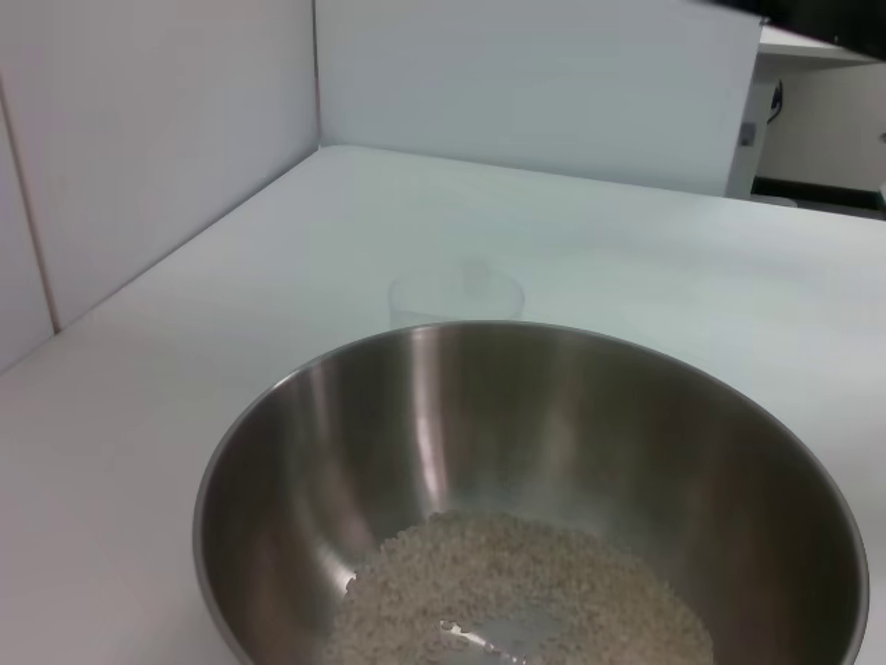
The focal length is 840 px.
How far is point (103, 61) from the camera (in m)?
0.527
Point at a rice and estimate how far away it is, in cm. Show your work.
Position in the image: (519, 589)
Opposite edges: (348, 588), (670, 588)
Span in the image = 670 − 348 = 322 px
Actual span ≈ 13.6 cm
Depth = focal length × actual span / span in the image = 840 × 13.6 / 322 = 35.5 cm
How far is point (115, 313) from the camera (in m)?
0.560
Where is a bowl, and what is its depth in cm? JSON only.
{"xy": [554, 417], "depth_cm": 39.6}
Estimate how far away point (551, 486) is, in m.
0.397
